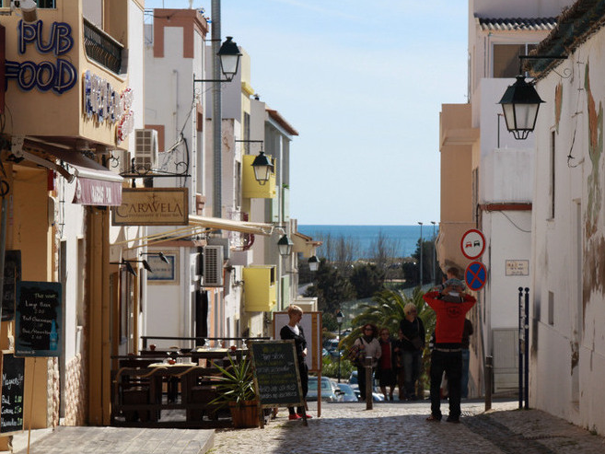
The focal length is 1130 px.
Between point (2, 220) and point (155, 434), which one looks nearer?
point (2, 220)

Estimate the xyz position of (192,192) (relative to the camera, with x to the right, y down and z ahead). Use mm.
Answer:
(-3019, -964, 31347)

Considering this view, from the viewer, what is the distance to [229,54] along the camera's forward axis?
2116 centimetres

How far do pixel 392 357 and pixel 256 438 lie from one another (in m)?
8.50

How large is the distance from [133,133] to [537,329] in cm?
820

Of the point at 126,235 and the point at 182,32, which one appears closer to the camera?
the point at 126,235

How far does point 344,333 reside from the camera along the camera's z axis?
77.6m

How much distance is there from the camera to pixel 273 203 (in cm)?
5493

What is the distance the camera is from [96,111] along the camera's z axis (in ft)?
42.4

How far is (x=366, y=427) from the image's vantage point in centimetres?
1548

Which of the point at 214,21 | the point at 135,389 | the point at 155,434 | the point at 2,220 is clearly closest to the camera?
the point at 2,220

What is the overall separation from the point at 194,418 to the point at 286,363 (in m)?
1.55

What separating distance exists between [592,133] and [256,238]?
39.4 metres

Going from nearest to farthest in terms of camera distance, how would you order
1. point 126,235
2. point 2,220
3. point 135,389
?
1. point 2,220
2. point 135,389
3. point 126,235

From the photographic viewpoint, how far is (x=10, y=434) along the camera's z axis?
459 inches

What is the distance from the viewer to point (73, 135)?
12.0 m

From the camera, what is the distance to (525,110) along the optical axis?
15890mm

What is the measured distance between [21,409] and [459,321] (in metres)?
6.06

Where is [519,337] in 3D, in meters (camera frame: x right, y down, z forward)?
(3.64, 1.85, 18.92)

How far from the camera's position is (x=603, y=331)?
1447 centimetres

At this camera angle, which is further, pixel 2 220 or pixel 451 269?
pixel 451 269

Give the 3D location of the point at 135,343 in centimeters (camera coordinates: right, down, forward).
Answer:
(-303, 211, 2071)

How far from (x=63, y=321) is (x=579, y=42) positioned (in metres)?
8.17
